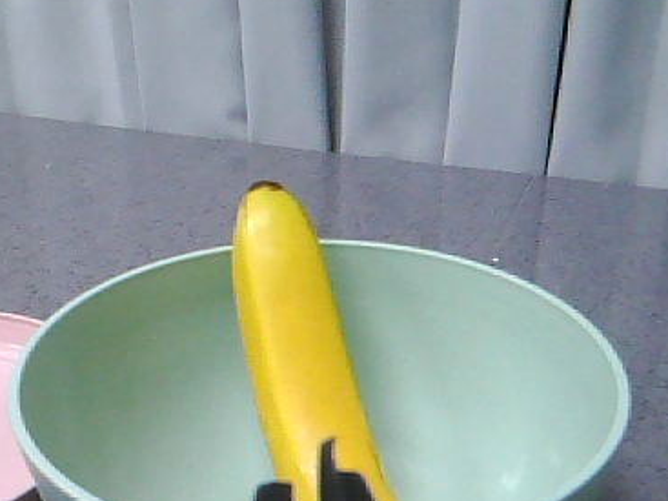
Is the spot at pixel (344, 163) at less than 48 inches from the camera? yes
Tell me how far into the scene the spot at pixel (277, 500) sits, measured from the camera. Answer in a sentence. As far as I can tell, the spot at pixel (277, 500) is 4.1 inches from the camera.
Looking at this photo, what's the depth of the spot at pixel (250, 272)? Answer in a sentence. From the lens, the spot at pixel (250, 272) is about 13.8 inches away.
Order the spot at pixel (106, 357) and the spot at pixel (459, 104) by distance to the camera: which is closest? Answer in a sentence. The nearer to the camera, of the spot at pixel (106, 357) and the spot at pixel (459, 104), is the spot at pixel (106, 357).
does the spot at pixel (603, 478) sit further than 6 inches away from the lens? yes
